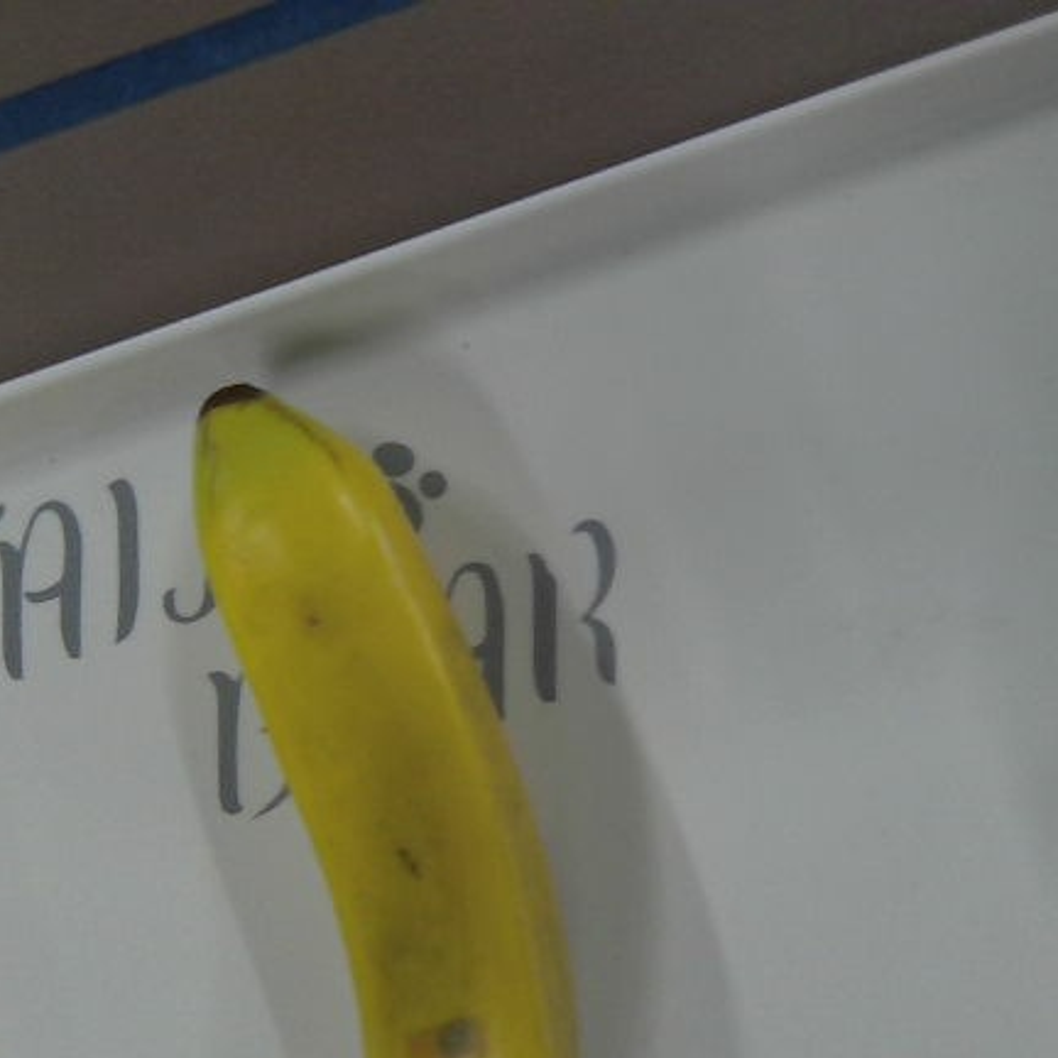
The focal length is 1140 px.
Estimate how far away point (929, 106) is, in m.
0.204
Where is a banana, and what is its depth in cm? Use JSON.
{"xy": [385, 728], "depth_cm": 17.1}
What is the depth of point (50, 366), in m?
0.212
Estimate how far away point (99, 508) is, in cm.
20.8
